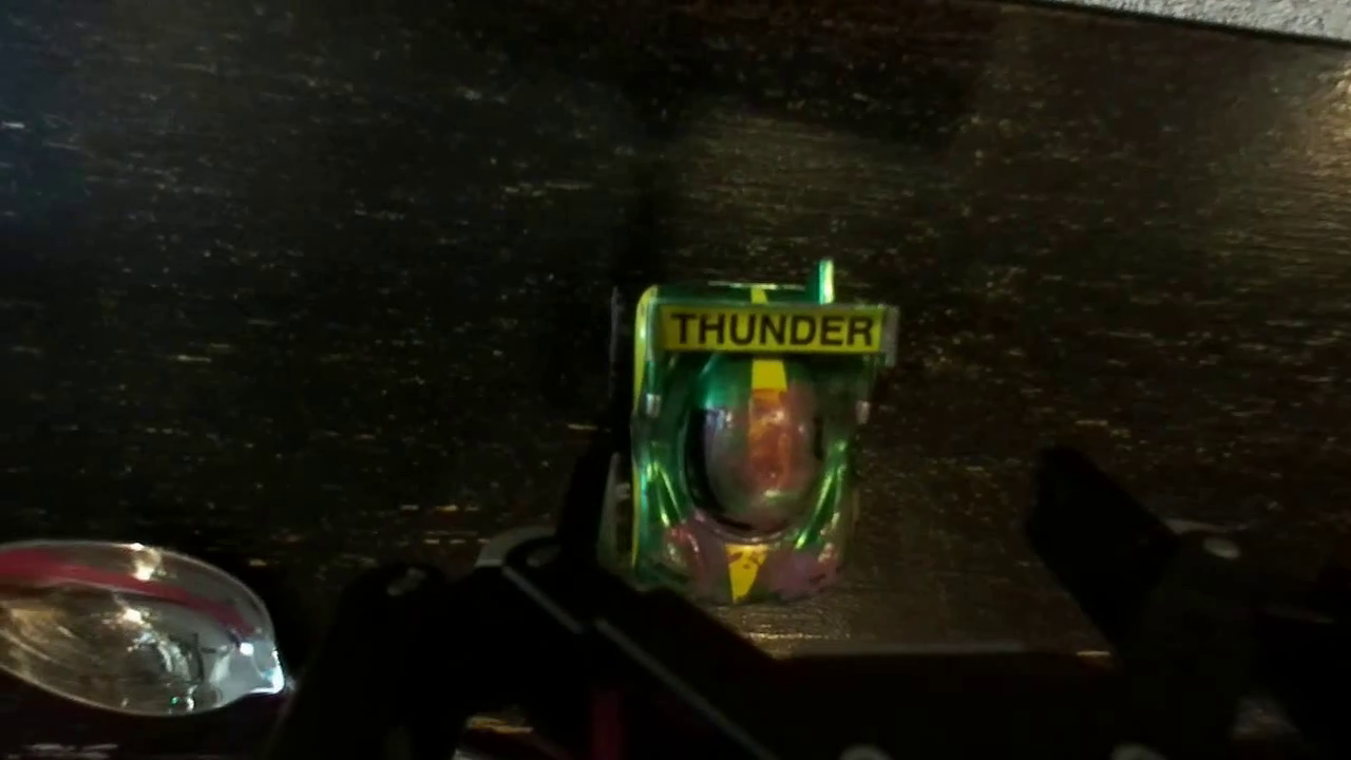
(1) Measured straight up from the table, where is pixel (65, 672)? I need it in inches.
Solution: 0.8 inches
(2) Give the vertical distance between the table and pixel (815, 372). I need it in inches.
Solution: 1.5 inches
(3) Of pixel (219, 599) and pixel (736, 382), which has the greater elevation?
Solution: Pixel (736, 382)
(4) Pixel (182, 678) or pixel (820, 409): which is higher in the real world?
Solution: Pixel (820, 409)
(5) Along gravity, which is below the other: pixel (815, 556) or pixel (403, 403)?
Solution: Pixel (403, 403)
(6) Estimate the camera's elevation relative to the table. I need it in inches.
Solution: 8.0 inches
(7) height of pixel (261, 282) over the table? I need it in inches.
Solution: 0.0 inches
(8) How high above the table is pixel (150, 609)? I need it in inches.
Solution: 0.8 inches
